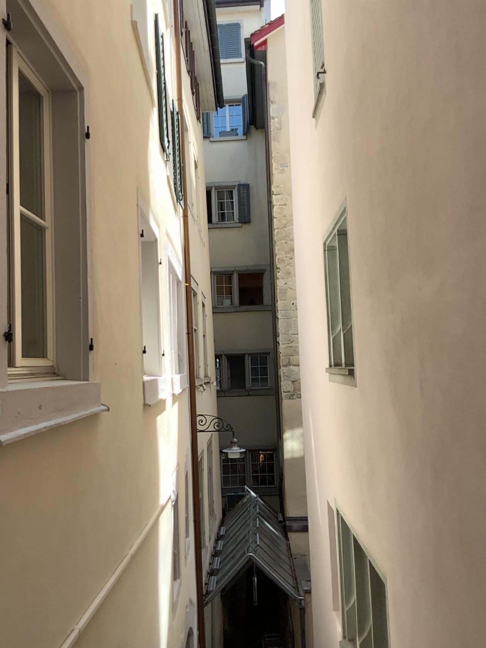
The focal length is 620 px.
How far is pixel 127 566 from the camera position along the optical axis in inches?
145

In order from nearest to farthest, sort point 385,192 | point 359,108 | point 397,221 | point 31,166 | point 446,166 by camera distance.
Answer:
point 446,166, point 31,166, point 397,221, point 385,192, point 359,108

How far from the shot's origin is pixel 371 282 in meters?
3.94

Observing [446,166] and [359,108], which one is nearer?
[446,166]

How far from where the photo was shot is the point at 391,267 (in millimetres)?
3385

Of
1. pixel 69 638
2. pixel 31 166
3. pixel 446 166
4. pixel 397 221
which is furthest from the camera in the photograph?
pixel 397 221

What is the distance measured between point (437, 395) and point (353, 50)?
2553 mm

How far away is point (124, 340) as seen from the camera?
12.2 ft

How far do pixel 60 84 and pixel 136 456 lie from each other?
2252mm

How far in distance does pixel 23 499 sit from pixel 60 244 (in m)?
1.40

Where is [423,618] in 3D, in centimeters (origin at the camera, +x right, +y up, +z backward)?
(85, -140, -297)

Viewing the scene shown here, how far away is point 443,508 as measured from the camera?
2.64m

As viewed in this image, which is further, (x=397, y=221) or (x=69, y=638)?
(x=397, y=221)

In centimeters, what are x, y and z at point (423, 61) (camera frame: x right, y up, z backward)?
(77, 112, -264)

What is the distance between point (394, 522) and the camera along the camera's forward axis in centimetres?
352

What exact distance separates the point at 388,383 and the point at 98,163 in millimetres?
2094

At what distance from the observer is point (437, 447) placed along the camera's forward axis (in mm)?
2701

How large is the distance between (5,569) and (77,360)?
1.30 meters

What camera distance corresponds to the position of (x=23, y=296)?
2.69m

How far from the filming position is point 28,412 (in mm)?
2218

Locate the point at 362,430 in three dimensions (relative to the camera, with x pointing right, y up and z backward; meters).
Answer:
(0.86, -0.77, -4.49)

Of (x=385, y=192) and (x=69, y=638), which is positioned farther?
(x=385, y=192)

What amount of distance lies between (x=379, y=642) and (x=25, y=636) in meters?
2.62
